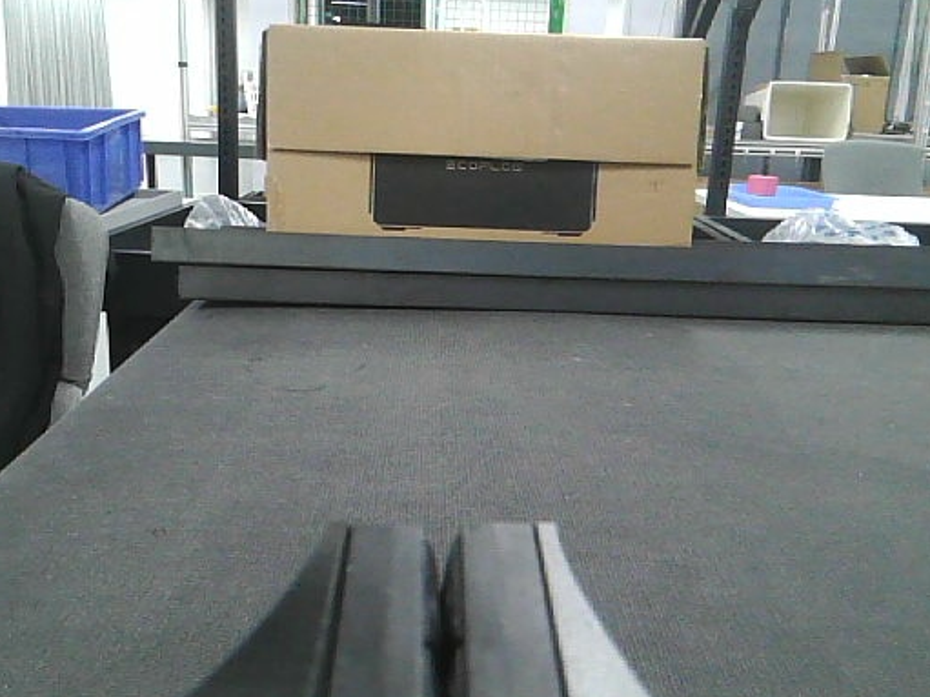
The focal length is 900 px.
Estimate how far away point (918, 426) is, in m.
0.654
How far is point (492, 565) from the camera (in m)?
0.098
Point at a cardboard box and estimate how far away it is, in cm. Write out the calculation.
Pixel: (483, 131)
Edges: (263, 127), (696, 144)
Apparent size = sqrt((696 - 263)**2 + (144 - 127)**2) = 433 px
Actual size ~ 45.1 cm
Depth = focal length * actual size / apparent size = 900 * 45.1 / 433 = 93.7 cm
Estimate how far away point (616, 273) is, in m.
0.929
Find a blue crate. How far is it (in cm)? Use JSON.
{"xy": [30, 146], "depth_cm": 139.1}
